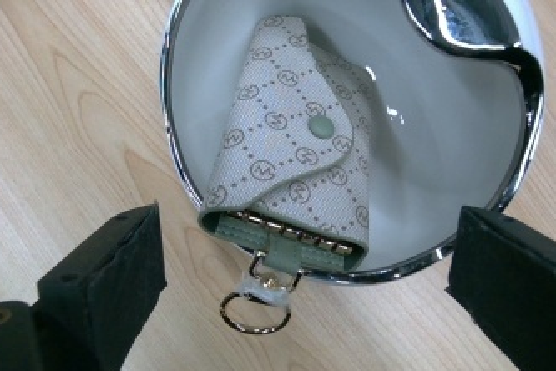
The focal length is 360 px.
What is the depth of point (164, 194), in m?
0.210
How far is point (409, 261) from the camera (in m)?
0.122
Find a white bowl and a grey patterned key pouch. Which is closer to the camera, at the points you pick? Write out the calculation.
White bowl: at (448, 52), depth ≈ 9.9 cm
Grey patterned key pouch: at (286, 199), depth ≈ 12.7 cm
Comparison: 9.9 < 12.7
Answer: white bowl
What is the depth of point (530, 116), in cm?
10.7
